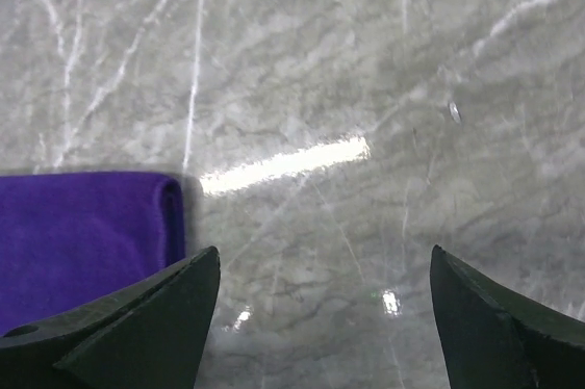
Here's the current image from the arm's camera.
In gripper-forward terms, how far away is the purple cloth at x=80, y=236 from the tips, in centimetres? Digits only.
7.6
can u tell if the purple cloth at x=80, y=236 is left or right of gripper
left
